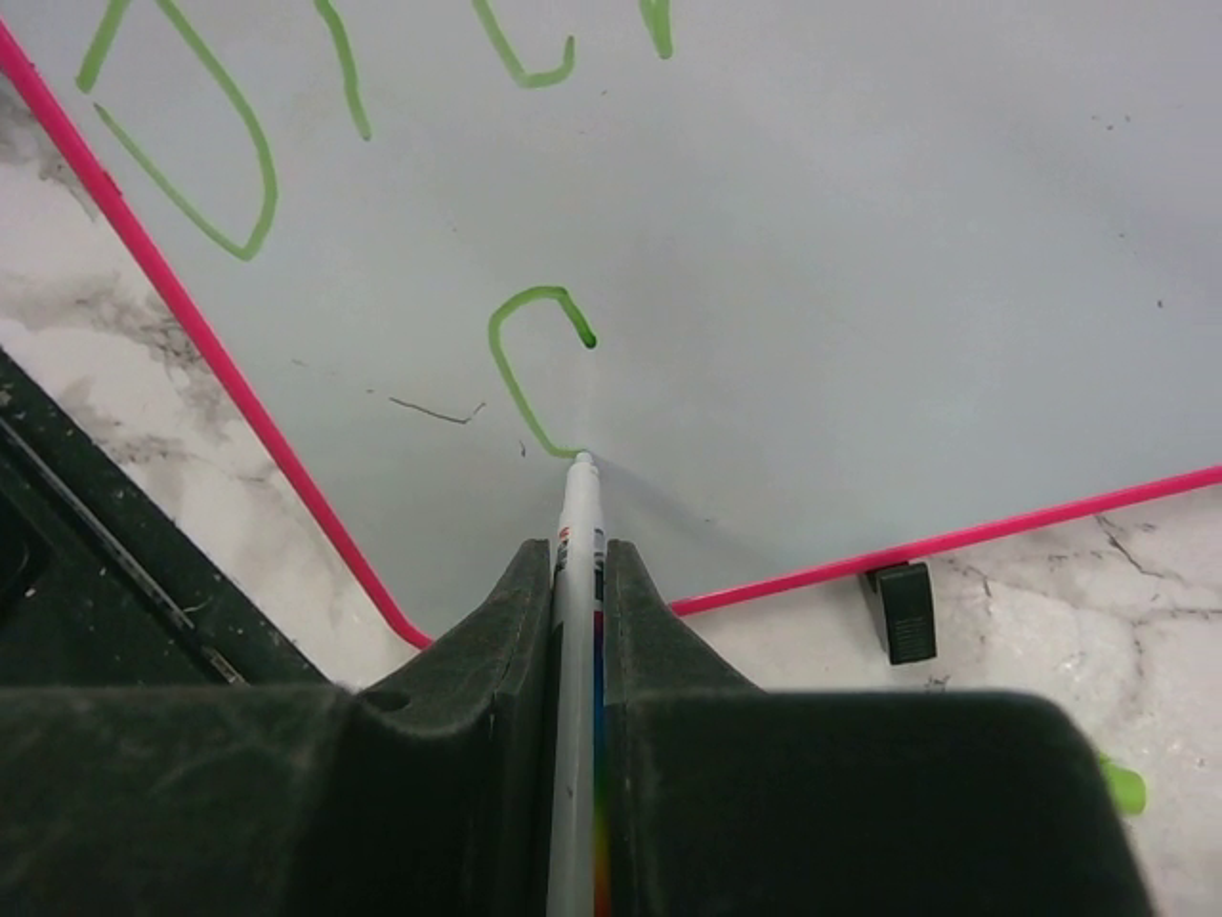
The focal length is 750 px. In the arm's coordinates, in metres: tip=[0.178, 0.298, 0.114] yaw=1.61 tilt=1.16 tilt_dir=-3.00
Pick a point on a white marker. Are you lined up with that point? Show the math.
White marker: at (583, 543)
Spot straight below the gripper: (585, 562)
Gap right in the image: about 0.000 m
Gap up in the image: about 0.003 m
Image right, in the arm's axes = (cos(yaw), sin(yaw)) = (cos(1.61), sin(1.61)) = (-0.039, 0.999)
Image up, in the arm's axes = (-sin(yaw), cos(yaw)) = (-0.999, -0.039)
Move = gap right * image right + gap up * image up = 0.000 * (-0.039, 0.999) + 0.003 * (-0.999, -0.039) = (-0.003, 0.000) m
Target = tip + move = (0.178, 0.298) + (-0.003, 0.000) = (0.175, 0.298) m
Length of the move = sqrt((-0.003)^2 + 0.000^2) = 0.003 m
Lined up (within 0.02 m)? 0.003 < 0.02, so yes
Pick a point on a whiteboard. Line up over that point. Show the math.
Whiteboard: at (860, 276)
Spot straight below the gripper: (585, 562)
Gap right in the image: about 0.058 m
Gap up in the image: about 0.062 m
Image right, in the arm's axes = (cos(yaw), sin(yaw)) = (cos(1.61), sin(1.61)) = (-0.039, 0.999)
Image up, in the arm's axes = (-sin(yaw), cos(yaw)) = (-0.999, -0.039)
Move = gap right * image right + gap up * image up = 0.058 * (-0.039, 0.999) + 0.062 * (-0.999, -0.039) = (-0.064, 0.056) m
Target = tip + move = (0.178, 0.298) + (-0.064, 0.056) = (0.114, 0.354) m
Length of the move = sqrt((-0.064)^2 + 0.056^2) = 0.085 m
Lined up already (within 0.02 m)? 0.085 >= 0.02, so no
